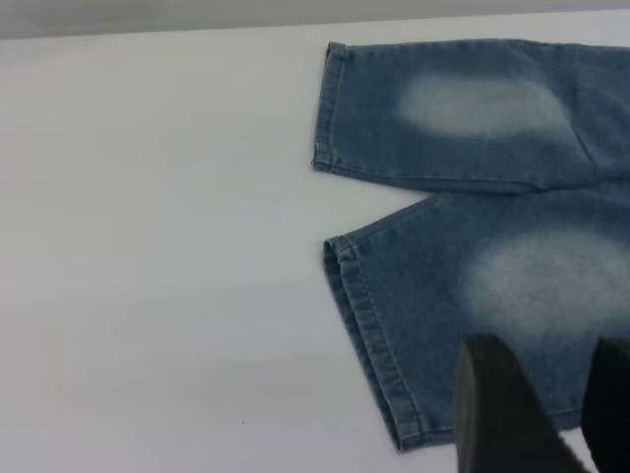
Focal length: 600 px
nearest to cam (the point at column 336, row 58|the point at column 484, row 245): the point at column 484, row 245
the point at column 108, row 213 camera distance: 20.6in
measured depth of the point at column 216, row 232: 20.3in
camera depth of the point at column 190, row 395: 16.9in
the point at column 444, row 388 depth: 17.1in
distance the point at column 336, row 58 to the point at column 108, row 213: 11.6in
